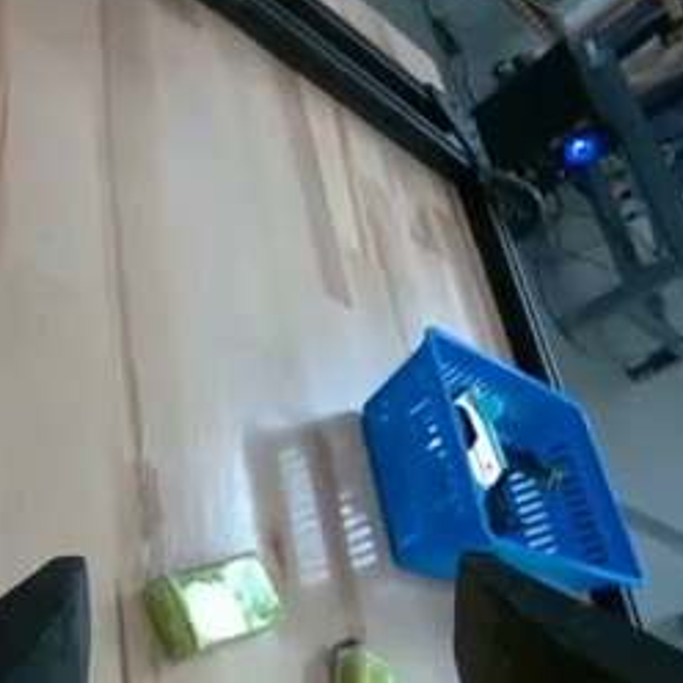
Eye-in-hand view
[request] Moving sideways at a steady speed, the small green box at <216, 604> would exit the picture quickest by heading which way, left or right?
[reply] Left.
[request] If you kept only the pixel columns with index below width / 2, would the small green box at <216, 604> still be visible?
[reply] Yes.
